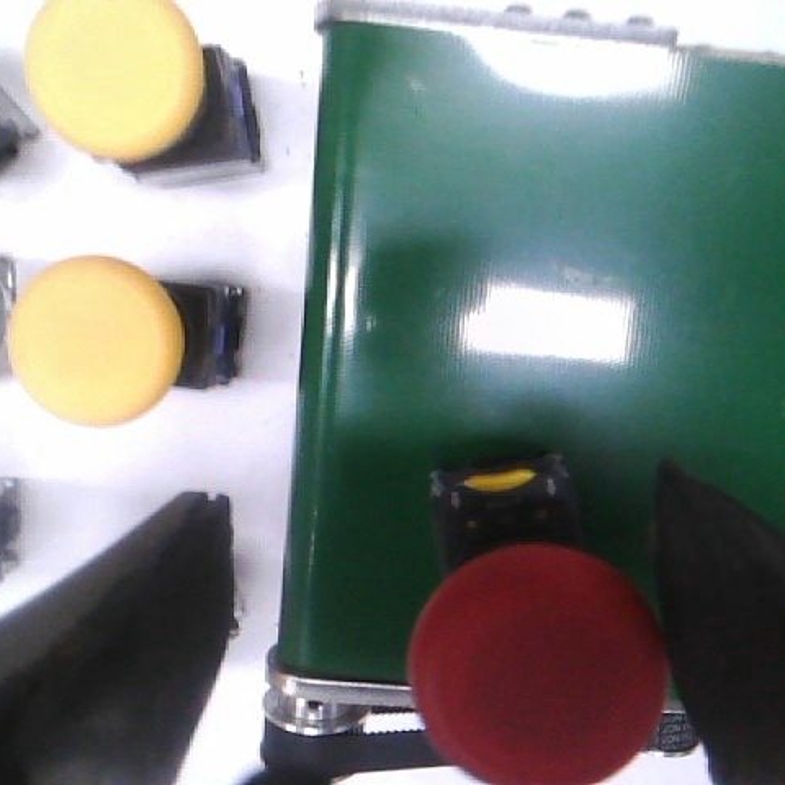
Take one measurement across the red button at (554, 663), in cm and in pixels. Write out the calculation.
Actual size ≈ 3.9 cm
Edges: (409, 663), (668, 663)
Size in pixels = 668 - 409 = 259 px
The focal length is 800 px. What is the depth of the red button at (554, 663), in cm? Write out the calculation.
Distance from the camera = focal length · actual size / size in pixels = 800 · 3.9 / 259 = 12.0 cm
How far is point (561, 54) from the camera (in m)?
0.181
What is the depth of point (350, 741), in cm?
19.6
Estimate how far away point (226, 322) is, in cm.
23.4
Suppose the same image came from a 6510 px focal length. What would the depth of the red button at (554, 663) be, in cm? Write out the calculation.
Distance from the camera = focal length · actual size / size in pixels = 6510 · 3.9 / 259 = 98.0 cm
